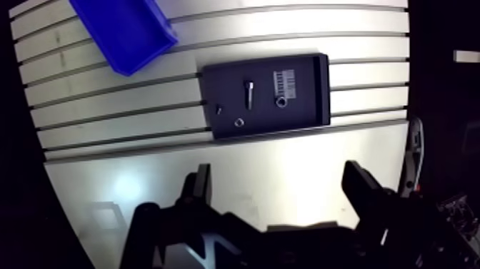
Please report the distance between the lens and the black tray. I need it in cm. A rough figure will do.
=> 44 centimeters
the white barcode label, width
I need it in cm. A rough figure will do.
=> 4 centimeters
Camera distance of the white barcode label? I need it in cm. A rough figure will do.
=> 46 centimeters
